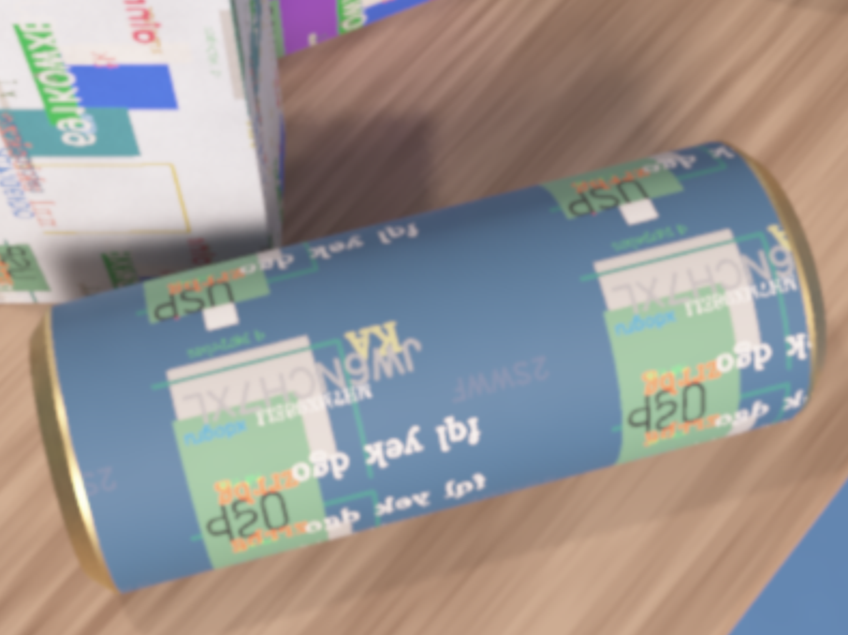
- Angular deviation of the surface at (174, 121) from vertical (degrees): 0
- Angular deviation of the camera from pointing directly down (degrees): 24
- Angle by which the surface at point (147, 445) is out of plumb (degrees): 65
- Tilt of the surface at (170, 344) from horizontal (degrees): 8
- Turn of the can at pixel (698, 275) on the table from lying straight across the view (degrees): 16
